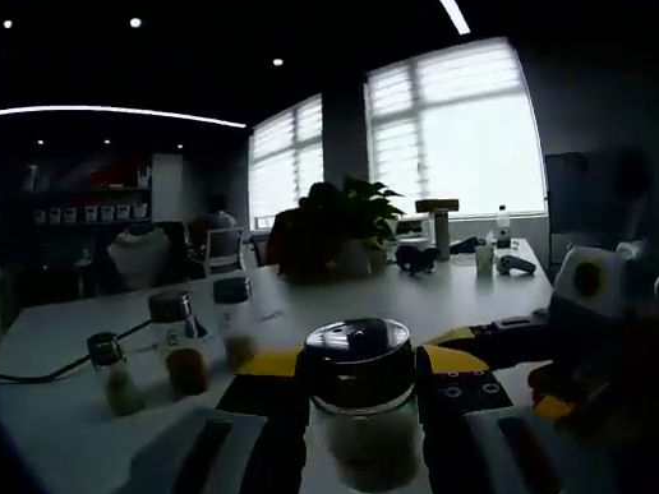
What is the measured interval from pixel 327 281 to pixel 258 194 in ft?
11.83

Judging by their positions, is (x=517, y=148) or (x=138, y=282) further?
(x=517, y=148)

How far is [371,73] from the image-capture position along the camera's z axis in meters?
2.60

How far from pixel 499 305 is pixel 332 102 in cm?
315.4

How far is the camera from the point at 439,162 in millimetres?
2265

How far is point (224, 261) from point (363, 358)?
2.78 metres

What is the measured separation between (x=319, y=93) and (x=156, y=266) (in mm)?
3018

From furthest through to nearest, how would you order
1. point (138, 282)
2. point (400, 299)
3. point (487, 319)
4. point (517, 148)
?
point (517, 148) > point (138, 282) > point (400, 299) > point (487, 319)

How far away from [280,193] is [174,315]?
3690 mm

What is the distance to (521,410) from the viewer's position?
0.153ft

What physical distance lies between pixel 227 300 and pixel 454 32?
118.93 inches

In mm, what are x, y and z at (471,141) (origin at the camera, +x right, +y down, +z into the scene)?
(1262, -952, 2029)

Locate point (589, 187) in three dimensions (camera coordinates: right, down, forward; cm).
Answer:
(175.5, -38.7, 114.6)

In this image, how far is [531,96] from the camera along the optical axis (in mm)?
1524

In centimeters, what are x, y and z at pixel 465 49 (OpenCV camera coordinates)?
(127.9, -195.9, 185.6)

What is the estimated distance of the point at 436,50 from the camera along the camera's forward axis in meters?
2.03

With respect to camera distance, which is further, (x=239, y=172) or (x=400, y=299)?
(x=239, y=172)

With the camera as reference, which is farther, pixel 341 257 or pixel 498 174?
pixel 498 174

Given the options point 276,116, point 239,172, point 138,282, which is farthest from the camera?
point 239,172

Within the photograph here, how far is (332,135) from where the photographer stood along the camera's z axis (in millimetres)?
3010

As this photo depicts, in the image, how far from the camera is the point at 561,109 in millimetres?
1359

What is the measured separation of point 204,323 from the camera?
20.33 inches

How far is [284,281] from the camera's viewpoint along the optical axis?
0.94 metres
